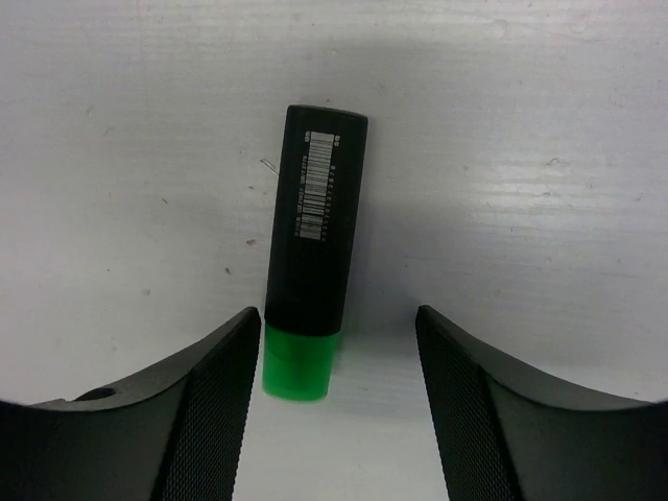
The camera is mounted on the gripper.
the green highlighter at (313, 251) z distance from camera: 5 in
the spot at pixel (647, 47) z distance from camera: 4 in
the spot at pixel (559, 283) z distance from camera: 5 in
the spot at pixel (401, 105) z distance from camera: 5 in
the spot at pixel (24, 276) z distance from camera: 6 in
the spot at pixel (443, 426) z distance from camera: 5 in
measured depth of the spot at pixel (148, 129): 5 in
depth at the spot at pixel (607, 156): 5 in
